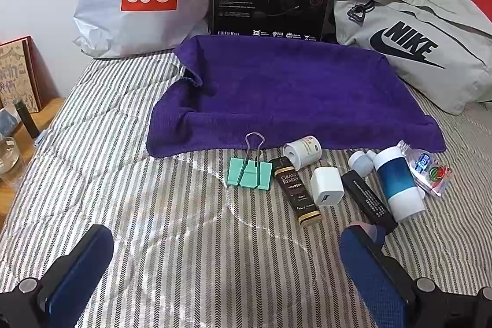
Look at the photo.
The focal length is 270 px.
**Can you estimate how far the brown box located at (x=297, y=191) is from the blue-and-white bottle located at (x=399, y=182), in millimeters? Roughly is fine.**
105 mm

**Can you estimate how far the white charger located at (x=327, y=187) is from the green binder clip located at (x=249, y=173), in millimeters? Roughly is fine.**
76 mm

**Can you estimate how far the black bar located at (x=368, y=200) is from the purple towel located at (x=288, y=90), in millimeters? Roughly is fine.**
192 mm

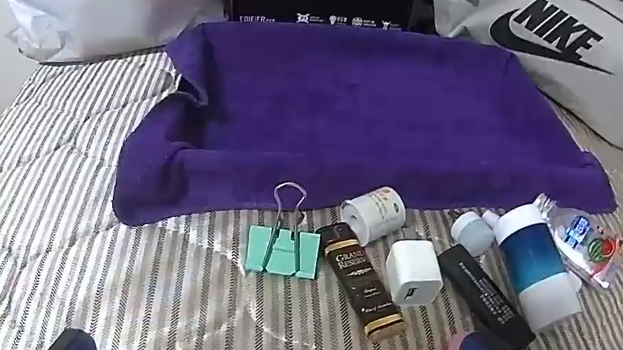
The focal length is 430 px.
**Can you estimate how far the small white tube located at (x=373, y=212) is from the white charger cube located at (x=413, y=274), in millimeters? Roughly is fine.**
47 mm

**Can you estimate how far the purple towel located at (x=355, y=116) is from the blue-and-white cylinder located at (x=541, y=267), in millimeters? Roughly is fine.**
196 mm

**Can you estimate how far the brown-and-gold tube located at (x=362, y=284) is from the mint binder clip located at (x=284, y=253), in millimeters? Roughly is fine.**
49 mm

